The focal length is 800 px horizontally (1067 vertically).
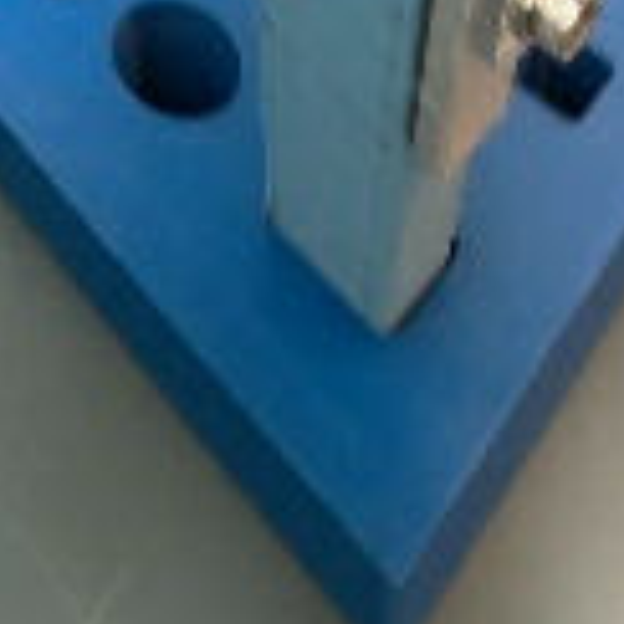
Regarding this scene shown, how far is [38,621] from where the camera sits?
212 mm

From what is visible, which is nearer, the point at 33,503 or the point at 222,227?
the point at 222,227

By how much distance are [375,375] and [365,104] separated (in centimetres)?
5.5

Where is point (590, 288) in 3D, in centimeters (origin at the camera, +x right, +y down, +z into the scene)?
(6.6, -0.4, 19.1)

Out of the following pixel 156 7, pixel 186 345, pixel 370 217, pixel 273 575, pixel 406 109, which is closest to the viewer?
pixel 406 109

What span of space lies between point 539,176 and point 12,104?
0.475 feet

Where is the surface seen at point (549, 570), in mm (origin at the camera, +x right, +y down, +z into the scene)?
(61, 49, 211)

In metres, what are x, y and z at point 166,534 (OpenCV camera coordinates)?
(-0.039, 0.044, 0.220)

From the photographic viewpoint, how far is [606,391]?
231mm

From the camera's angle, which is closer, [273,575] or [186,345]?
[186,345]

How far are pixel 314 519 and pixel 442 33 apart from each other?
0.093 metres

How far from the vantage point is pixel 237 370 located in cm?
18.3

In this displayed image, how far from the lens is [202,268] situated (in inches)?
7.70

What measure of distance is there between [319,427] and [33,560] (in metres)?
0.092

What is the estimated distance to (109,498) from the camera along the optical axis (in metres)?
0.225

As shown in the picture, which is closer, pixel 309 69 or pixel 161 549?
pixel 309 69

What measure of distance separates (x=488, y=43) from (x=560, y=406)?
131mm

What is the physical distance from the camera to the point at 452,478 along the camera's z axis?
17.1 centimetres

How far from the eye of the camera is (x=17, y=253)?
10.29 inches

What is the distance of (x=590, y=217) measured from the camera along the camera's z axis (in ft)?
0.648

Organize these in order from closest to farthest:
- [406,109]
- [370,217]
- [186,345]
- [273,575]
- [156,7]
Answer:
[406,109]
[370,217]
[186,345]
[273,575]
[156,7]

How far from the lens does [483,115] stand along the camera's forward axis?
134mm

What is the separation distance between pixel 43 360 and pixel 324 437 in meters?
0.108
